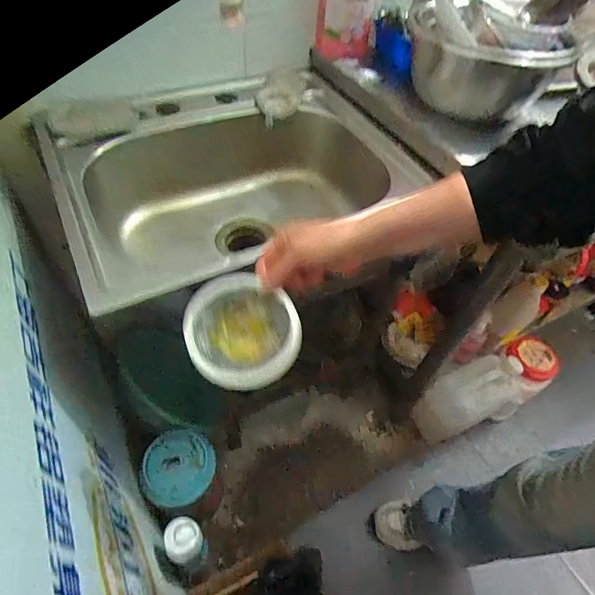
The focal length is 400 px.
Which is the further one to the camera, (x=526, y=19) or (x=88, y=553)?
(x=526, y=19)

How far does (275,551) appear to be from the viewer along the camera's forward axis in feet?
3.010

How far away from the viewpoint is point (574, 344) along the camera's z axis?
4.679ft

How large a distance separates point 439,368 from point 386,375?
0.150m

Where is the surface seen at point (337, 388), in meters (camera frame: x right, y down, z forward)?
(0.112, 0.254, 1.119)

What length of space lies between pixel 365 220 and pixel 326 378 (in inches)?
30.26

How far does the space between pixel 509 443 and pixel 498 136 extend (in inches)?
33.92

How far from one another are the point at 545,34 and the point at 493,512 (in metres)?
0.761

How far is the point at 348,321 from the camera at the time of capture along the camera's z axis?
3.437ft

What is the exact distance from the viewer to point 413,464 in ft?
3.712

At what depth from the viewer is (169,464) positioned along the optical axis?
2.638 feet

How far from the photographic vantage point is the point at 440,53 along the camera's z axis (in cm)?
57.8

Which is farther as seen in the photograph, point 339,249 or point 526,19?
point 526,19

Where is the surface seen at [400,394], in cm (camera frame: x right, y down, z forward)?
(29.2, 27.5, 113.5)

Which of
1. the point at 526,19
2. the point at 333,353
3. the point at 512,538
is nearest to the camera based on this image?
the point at 526,19

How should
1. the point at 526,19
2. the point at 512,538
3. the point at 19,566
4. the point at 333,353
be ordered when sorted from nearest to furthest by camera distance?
1. the point at 19,566
2. the point at 526,19
3. the point at 512,538
4. the point at 333,353

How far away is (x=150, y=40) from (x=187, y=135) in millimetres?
150

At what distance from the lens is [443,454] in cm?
113.1

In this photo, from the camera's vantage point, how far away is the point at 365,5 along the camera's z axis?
0.722 metres

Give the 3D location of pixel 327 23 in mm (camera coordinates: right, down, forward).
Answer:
(53, -484, 707)

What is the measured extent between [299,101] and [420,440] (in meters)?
0.934

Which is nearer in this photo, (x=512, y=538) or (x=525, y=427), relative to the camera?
(x=512, y=538)

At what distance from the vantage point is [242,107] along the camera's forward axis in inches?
27.92
